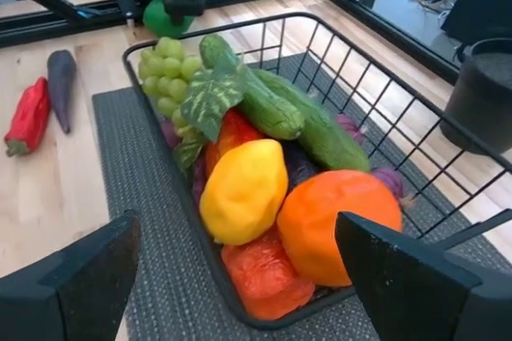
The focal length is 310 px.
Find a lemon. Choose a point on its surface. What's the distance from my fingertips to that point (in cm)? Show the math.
Where the fingertips would meet: pixel (244, 222), depth ≈ 10.9 cm
Lemon: pixel (243, 190), depth ≈ 20.1 cm
Forward = object depth - fingertip depth = 20.1 - 10.9 = 9.2 cm
Right of the fingertips ≈ 0.8 cm
Down from the fingertips ≈ -0.5 cm
Total distance = √(forward² + right² + down²) = √(9.2² + 0.8² + (-0.5)²) = 9.2 cm
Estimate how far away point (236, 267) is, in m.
0.23
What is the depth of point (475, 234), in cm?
19.0
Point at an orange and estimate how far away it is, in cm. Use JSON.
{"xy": [318, 225], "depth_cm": 18.1}
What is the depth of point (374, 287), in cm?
8.7
